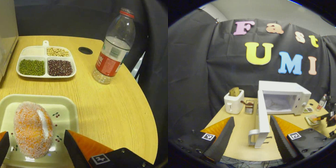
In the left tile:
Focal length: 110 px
(1) Next, the distance between the spot at pixel (x=104, y=153) and the spot at pixel (x=46, y=47). Answer in metres.
Solution: 0.352
(2) Tell me the distance from the viewpoint to the spot at pixel (x=2, y=121). Answer in metres.
Solution: 0.144
(3) Could you check if the spot at pixel (x=72, y=86) is closer to the camera than 0.1 m?
Solution: No.
(4) At what distance from the camera does the spot at pixel (x=106, y=124) appear, in metres?
Solution: 0.215
